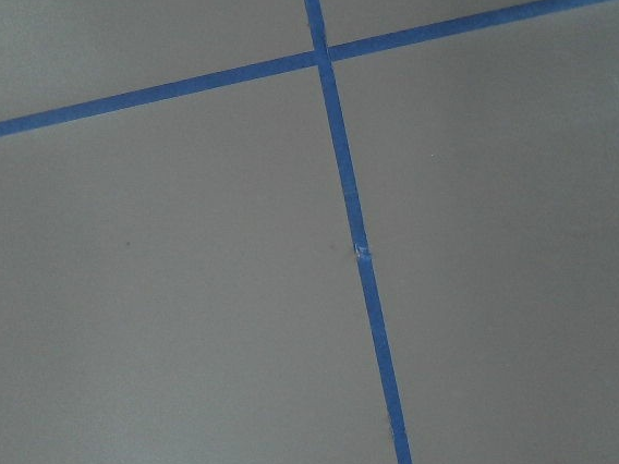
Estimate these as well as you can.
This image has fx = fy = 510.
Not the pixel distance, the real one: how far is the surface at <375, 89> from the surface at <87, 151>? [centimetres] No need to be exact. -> Approximately 20cm.
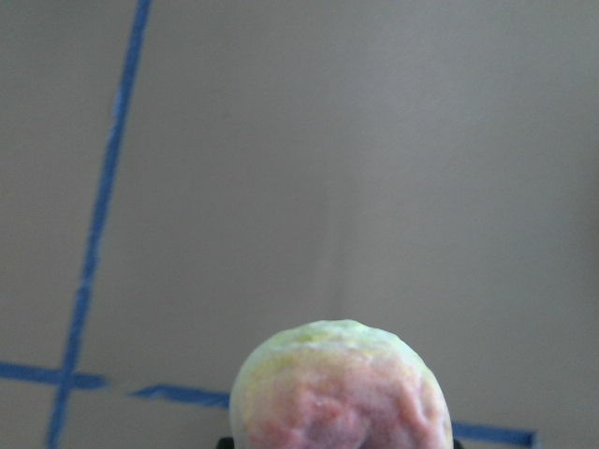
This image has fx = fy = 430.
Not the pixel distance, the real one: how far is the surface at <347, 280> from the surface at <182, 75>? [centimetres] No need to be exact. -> Approximately 19cm.
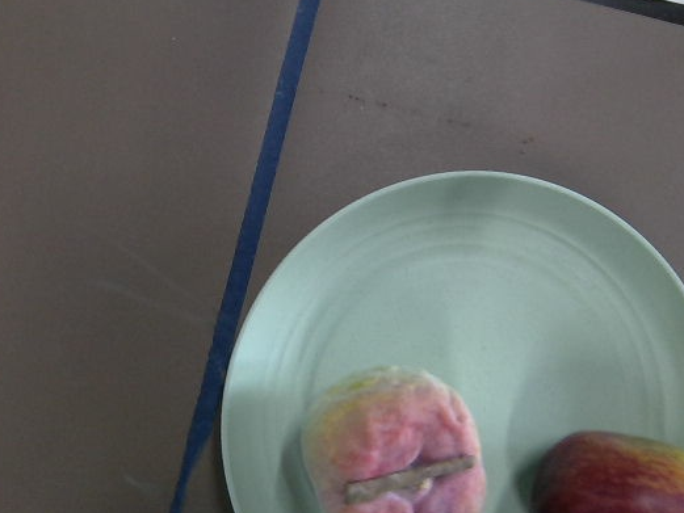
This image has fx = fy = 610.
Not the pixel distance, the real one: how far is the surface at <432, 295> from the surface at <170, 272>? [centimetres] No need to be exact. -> Approximately 13cm.
